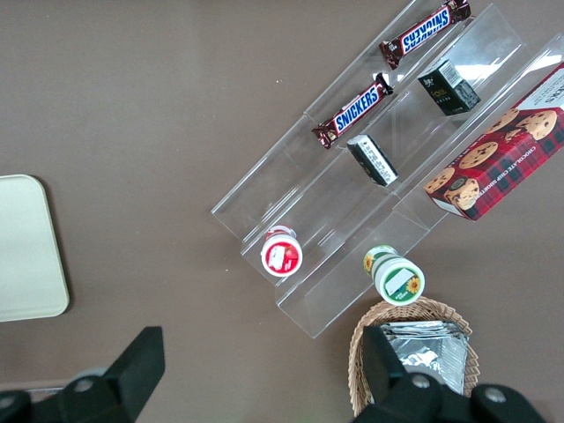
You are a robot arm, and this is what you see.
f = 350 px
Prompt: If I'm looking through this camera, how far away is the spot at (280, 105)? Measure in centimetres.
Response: 58.1 cm.

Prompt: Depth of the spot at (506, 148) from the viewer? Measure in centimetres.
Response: Roughly 35.8 cm from the viewpoint.

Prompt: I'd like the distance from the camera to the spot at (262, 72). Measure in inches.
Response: The camera is 22.5 in from the spot at (262, 72).

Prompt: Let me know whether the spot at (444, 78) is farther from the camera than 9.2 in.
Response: yes

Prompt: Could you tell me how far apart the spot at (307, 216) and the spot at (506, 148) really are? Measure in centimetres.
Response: That's roughly 32.5 cm.

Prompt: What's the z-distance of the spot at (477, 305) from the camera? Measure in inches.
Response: Maybe 25.6 in.

